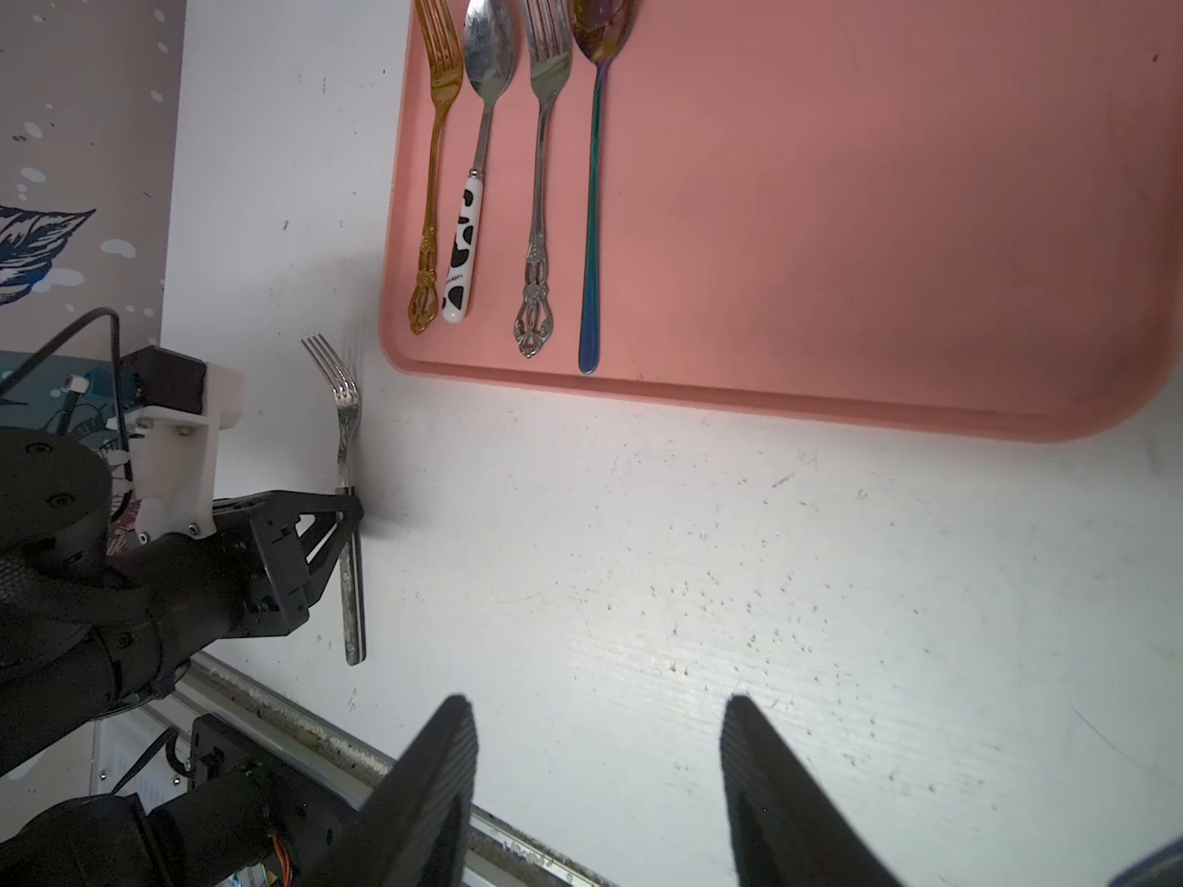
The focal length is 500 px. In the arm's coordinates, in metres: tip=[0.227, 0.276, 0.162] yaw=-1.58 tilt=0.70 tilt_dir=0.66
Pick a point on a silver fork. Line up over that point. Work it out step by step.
Silver fork: pixel (339, 377)
Where the gripper would land: (751, 576)
Gap right in the image ≈ -0.293 m
Gap up in the image ≈ 0.108 m
Image right, in the arm's axes = (cos(yaw), sin(yaw)) = (cos(-1.58), sin(-1.58)) = (-0.009, -1.000)
Image up, in the arm's axes = (-sin(yaw), cos(yaw)) = (1.000, -0.009)
Move = gap right * image right + gap up * image up = -0.293 * (-0.009, -1.000) + 0.108 * (1.000, -0.009) = (0.111, 0.292) m
Goal = tip + move = (0.227, 0.276) + (0.111, 0.292) = (0.338, 0.568) m
Distance to move = sqrt(0.111^2 + 0.292^2) = 0.312 m
Lined up before moving (within 0.02 m)? 0.312 >= 0.02, so no
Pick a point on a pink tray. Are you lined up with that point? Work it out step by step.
Pink tray: pixel (901, 186)
Where the gripper would land: (751, 576)
Gap right in the image ≈ 0.064 m
Gap up in the image ≈ 0.157 m
Image right, in the arm's axes = (cos(yaw), sin(yaw)) = (cos(-1.58), sin(-1.58)) = (-0.009, -1.000)
Image up, in the arm's axes = (-sin(yaw), cos(yaw)) = (1.000, -0.009)
Move = gap right * image right + gap up * image up = 0.064 * (-0.009, -1.000) + 0.157 * (1.000, -0.009) = (0.156, -0.065) m
Goal = tip + move = (0.227, 0.276) + (0.156, -0.065) = (0.383, 0.211) m
Distance to move = sqrt(0.156^2 + (-0.065)^2) = 0.169 m
Lined up (within 0.02 m)? 0.169 >= 0.02, so no
